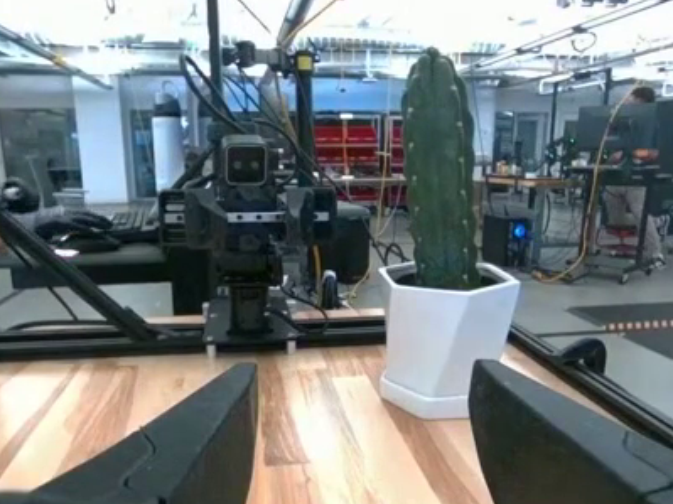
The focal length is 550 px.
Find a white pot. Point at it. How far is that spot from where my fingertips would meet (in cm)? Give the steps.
Where the fingertips would meet: at (371, 386), depth ≈ 10.9 cm
White pot: at (449, 324), depth ≈ 56.1 cm
Forward = object depth − fingertip depth = 56.1 − 10.9 = 45.2 cm
Right of the fingertips ≈ 12.4 cm
Down from the fingertips ≈ 1.4 cm
Straight-line distance = √(forward² + right² + down²) = √(45.2² + 12.4² + 1.4²) = 46.9 cm
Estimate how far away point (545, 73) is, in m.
4.81
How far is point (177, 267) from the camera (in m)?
1.26
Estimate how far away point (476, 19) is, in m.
4.39
